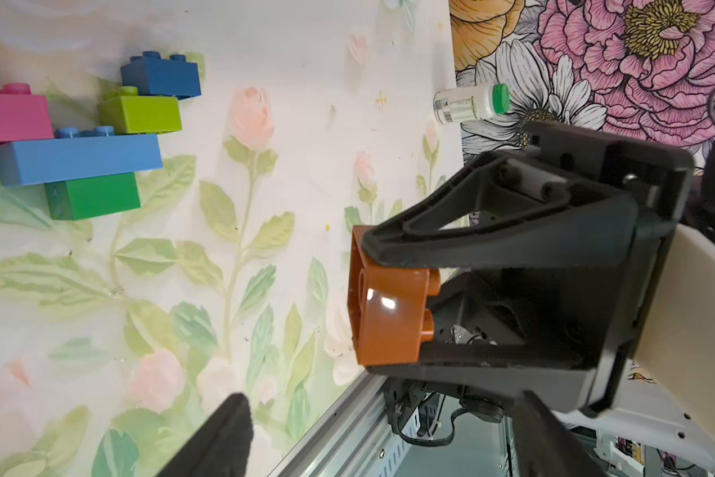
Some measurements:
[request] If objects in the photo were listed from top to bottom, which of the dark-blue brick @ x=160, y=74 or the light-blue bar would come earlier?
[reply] The dark-blue brick.
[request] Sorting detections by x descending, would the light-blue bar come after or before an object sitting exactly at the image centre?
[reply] After.
